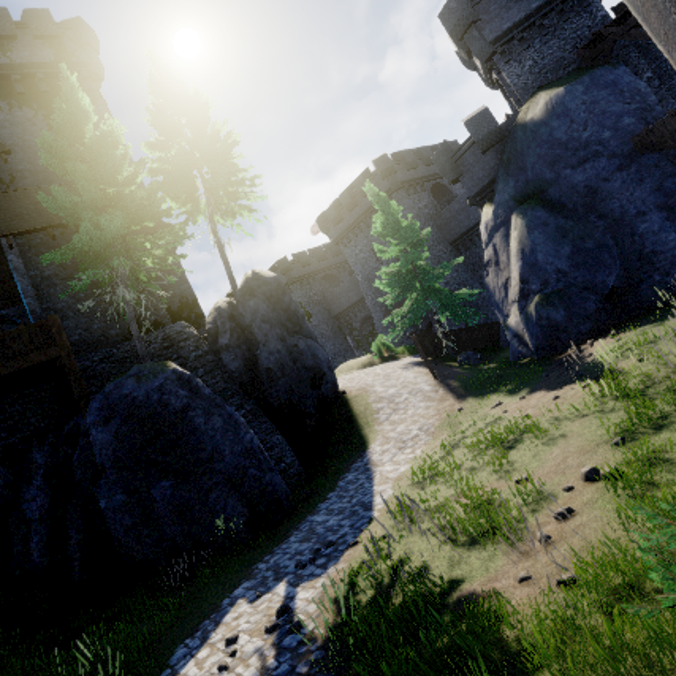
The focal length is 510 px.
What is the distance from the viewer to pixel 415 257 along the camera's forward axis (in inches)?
1071

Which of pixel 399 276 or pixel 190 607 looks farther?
pixel 399 276

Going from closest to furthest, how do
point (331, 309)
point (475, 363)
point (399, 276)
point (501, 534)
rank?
point (501, 534), point (475, 363), point (399, 276), point (331, 309)

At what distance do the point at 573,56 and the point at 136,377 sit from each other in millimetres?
24597

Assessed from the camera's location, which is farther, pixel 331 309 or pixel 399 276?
pixel 331 309

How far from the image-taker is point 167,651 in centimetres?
1040

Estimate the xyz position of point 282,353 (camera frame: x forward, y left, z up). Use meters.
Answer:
(21.63, 2.42, -0.56)

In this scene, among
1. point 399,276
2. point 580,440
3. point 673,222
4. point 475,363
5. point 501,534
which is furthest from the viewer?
point 399,276

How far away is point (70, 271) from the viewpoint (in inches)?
793

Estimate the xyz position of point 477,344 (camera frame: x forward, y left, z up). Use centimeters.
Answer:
(3108, -808, -15)

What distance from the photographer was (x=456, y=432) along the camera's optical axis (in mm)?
16228

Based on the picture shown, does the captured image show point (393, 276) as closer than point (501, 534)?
No

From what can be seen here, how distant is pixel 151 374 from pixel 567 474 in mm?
11796

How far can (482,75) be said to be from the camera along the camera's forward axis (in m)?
30.0

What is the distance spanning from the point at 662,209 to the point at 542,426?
11829 millimetres

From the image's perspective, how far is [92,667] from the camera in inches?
430

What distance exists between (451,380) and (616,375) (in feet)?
32.1

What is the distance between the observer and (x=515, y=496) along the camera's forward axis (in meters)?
9.20

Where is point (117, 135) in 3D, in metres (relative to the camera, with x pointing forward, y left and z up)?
(18.91, 8.92, 8.22)

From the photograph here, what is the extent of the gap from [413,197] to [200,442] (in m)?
33.4

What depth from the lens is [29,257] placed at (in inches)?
765

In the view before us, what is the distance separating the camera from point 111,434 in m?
15.5

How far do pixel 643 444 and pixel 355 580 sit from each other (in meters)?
5.01
